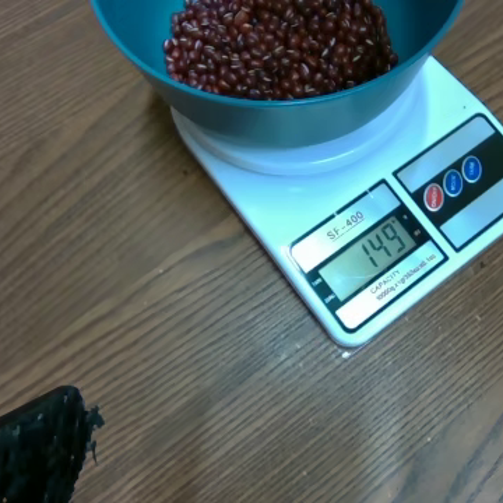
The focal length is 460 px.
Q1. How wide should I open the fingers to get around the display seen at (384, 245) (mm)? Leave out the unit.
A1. 20

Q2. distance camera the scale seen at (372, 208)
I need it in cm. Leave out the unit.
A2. 24.4

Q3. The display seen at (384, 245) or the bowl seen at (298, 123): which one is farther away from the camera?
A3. display

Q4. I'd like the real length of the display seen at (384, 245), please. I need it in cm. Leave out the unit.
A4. 5.1

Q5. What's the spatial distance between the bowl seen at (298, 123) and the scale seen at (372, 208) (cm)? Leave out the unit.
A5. 7.4

